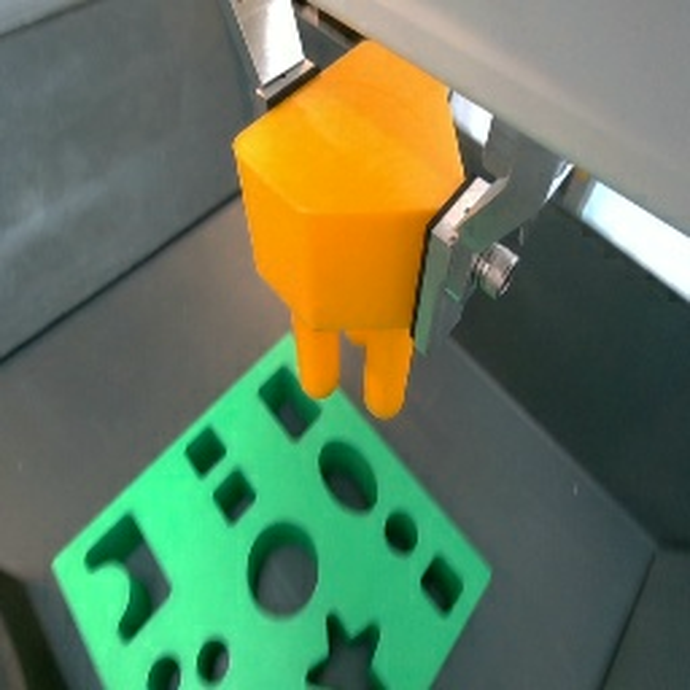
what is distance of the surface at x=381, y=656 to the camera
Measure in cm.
Roughly 28.3cm.
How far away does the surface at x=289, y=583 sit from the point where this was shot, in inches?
Close to 13.5in.
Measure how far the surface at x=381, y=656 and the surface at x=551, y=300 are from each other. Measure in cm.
Somewhere around 24.8cm.
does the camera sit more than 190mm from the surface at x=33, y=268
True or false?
true
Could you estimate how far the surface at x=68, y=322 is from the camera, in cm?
Looks like 44.9cm.
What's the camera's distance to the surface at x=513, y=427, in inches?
16.5in from the camera.
